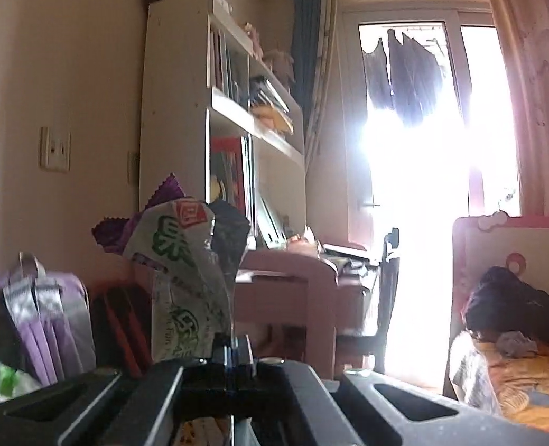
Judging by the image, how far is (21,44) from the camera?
608 mm

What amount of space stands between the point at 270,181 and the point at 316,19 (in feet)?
3.208

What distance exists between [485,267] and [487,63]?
1.164m

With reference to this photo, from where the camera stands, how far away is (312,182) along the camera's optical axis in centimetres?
205.5

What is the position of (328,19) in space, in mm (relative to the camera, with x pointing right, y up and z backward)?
(319, 1113, -1944)

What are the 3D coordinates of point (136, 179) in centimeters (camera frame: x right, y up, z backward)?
(-36.0, 11.8, -98.7)

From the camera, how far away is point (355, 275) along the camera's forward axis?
0.923 metres

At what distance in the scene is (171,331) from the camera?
13.8 centimetres

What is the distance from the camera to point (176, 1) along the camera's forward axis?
0.980m

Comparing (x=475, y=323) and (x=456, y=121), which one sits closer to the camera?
(x=475, y=323)

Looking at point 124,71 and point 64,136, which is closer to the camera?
point 64,136

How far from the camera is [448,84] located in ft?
6.657

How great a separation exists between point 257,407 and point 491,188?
214.5cm

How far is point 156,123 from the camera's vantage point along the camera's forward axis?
977mm

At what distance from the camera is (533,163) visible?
1.714 metres

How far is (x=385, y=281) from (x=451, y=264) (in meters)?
0.482

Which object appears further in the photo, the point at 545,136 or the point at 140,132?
the point at 545,136

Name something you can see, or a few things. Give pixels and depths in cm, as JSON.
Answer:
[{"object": "cookie wrapper", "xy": [187, 293], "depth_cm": 13.7}]
